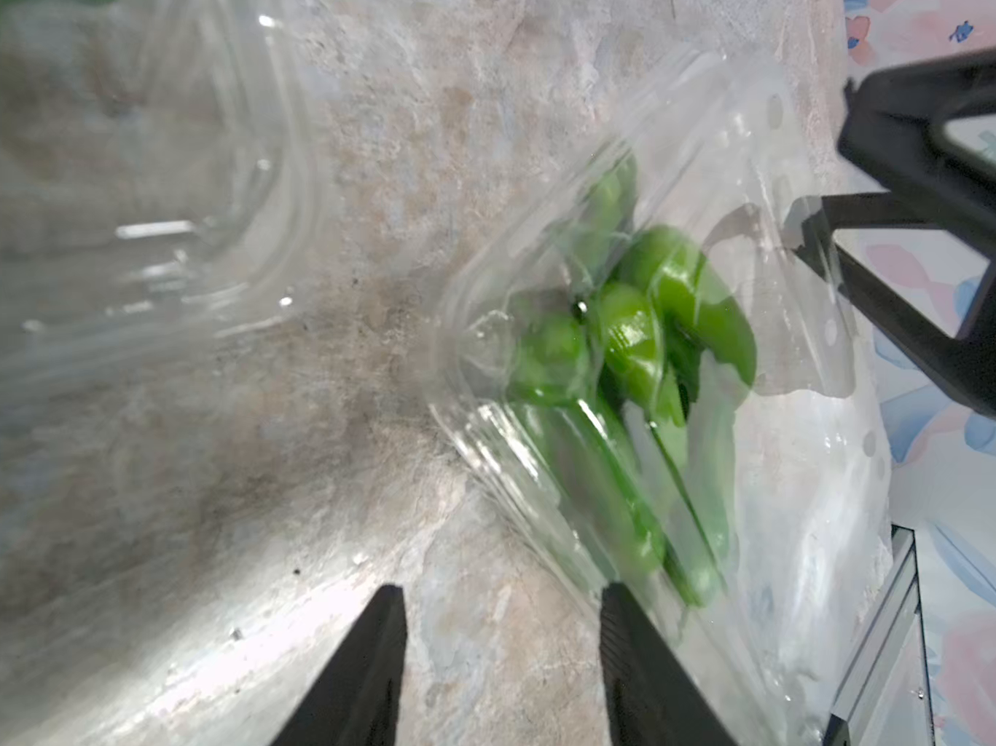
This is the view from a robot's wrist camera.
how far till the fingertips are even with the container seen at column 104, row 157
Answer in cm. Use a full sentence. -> Ignoring sideways offset, the container seen at column 104, row 157 is ahead of the fingertips along the gripper's pointing direction by 3.7 cm.
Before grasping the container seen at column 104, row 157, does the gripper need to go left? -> yes
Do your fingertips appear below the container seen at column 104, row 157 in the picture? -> Yes.
